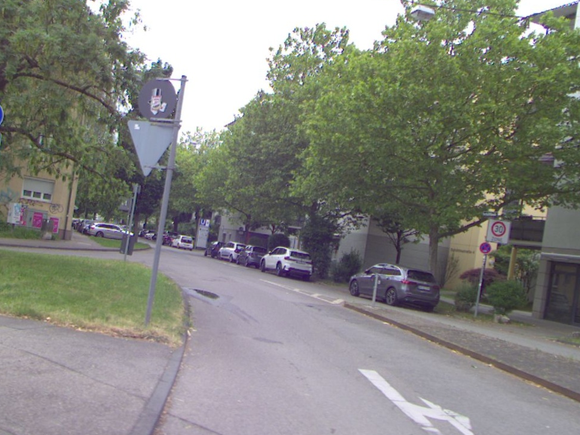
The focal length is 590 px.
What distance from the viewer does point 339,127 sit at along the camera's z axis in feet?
85.4

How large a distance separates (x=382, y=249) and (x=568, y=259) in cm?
1772

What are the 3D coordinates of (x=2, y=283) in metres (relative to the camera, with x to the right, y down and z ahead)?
(-4.81, 1.06, 9.34)

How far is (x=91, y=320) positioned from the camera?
7918 mm

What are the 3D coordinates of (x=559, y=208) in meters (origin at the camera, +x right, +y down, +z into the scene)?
(11.19, -0.32, 26.44)

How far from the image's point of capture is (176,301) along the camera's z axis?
1249 cm

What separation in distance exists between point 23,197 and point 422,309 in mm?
24128

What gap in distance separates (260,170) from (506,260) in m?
15.5

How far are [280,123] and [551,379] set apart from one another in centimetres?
2704

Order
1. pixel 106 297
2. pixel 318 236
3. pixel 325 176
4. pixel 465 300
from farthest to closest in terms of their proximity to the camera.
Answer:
pixel 318 236, pixel 325 176, pixel 465 300, pixel 106 297

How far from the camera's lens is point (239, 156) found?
37.1m

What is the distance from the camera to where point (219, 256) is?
46326 millimetres

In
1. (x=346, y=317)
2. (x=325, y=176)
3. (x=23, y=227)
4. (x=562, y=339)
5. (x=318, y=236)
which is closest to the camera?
(x=346, y=317)

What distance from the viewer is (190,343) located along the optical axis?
8.38 m

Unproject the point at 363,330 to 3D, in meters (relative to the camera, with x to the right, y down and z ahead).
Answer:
(1.60, 2.45, 13.47)

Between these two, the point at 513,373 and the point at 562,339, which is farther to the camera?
the point at 562,339

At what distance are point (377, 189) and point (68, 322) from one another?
76.4 ft

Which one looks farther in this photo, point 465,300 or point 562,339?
point 465,300

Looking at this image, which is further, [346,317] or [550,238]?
[550,238]

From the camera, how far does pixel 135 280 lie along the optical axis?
14.6 metres

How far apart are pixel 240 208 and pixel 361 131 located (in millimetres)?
24535

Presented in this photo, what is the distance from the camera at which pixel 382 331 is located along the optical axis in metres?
13.7

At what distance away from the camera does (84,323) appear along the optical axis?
7.52 metres
